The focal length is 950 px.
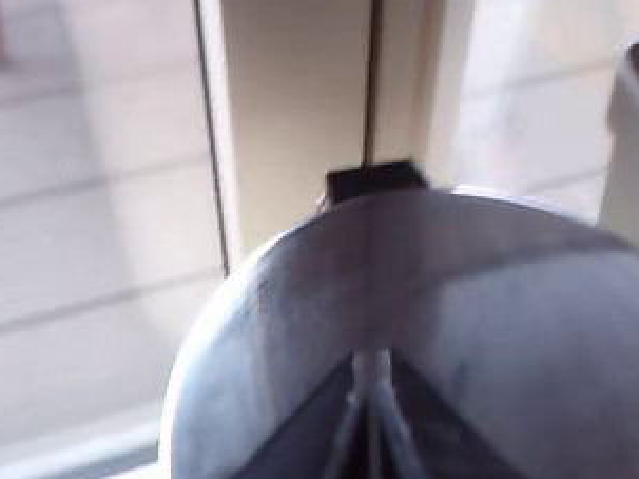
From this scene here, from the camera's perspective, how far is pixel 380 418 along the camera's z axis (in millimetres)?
116

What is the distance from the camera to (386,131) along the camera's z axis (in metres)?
0.714

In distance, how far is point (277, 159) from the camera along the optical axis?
2.229 feet

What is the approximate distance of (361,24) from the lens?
621mm

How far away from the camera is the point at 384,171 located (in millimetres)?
588
